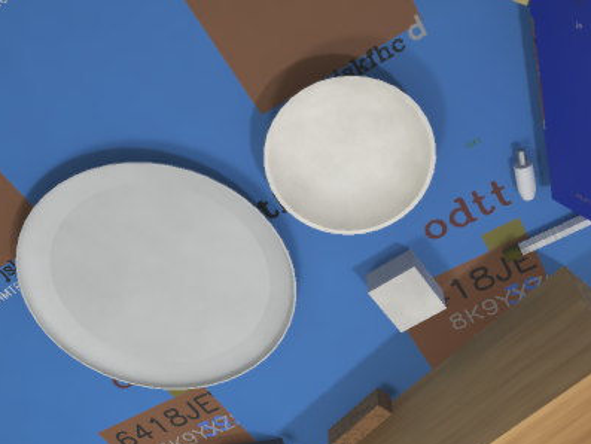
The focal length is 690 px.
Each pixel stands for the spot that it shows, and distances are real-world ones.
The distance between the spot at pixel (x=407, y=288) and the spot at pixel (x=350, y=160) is 3.9 in.
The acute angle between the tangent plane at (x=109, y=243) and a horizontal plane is 0 deg.
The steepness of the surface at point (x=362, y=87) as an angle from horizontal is 44 deg.
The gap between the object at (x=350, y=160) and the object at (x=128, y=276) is 0.7 in.
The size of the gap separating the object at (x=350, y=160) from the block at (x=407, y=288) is 1.4 in.
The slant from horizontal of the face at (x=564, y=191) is 69 deg.
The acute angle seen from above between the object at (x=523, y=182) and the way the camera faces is 22 deg.
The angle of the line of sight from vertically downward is 30 deg.
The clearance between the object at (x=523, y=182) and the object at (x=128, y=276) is 6.3 in.
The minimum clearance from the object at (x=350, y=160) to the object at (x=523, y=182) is 2.2 in.
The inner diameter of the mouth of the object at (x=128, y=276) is 7.6 in.
